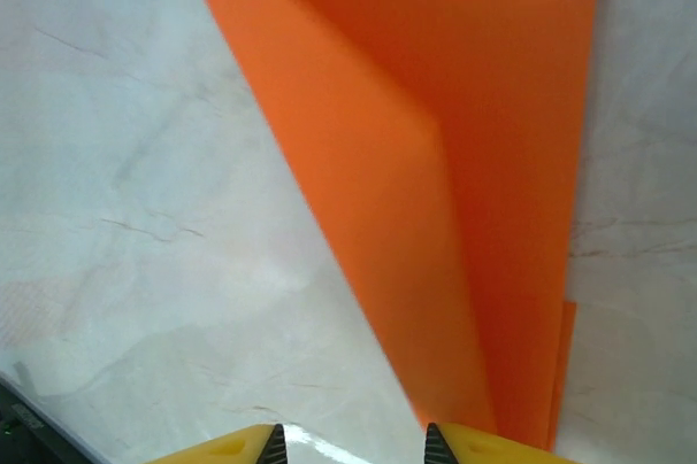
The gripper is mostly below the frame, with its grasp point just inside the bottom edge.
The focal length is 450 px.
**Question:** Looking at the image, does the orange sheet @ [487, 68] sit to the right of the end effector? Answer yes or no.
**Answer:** Yes

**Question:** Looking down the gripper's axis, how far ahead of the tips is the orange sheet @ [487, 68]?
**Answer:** 3.2 centimeters

